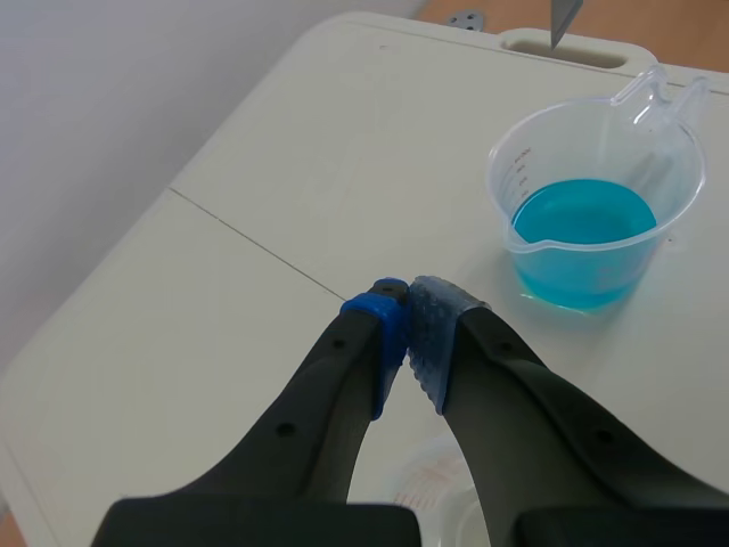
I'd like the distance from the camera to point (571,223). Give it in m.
Close to 0.275m.
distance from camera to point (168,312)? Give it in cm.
Close to 38.5cm.
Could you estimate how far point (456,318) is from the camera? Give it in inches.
Estimated at 4.0in.
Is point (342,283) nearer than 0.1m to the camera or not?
no
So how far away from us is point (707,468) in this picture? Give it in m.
Looks like 0.215m.
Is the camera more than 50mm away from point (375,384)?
yes
